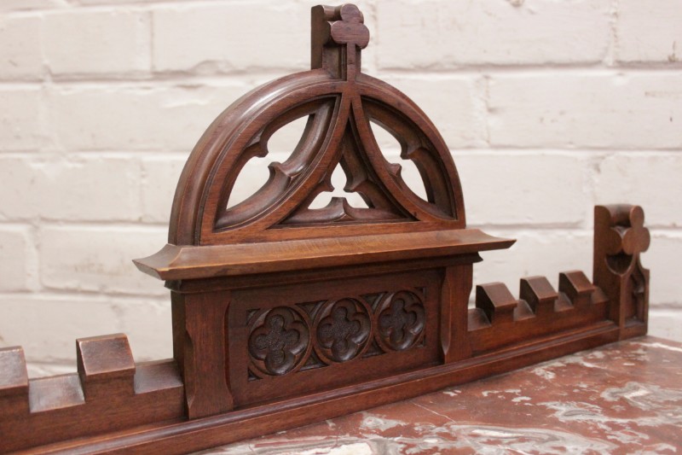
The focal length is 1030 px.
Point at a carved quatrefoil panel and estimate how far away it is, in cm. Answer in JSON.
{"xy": [333, 332], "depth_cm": 109.1}
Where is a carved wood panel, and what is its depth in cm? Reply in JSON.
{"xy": [330, 334], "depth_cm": 108.8}
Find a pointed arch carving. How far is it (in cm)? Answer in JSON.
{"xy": [317, 160], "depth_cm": 106.7}
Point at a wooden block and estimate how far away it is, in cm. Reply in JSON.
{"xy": [106, 366], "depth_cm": 94.5}
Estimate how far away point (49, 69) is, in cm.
158.7
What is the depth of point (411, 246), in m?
1.111
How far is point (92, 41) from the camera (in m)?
1.567
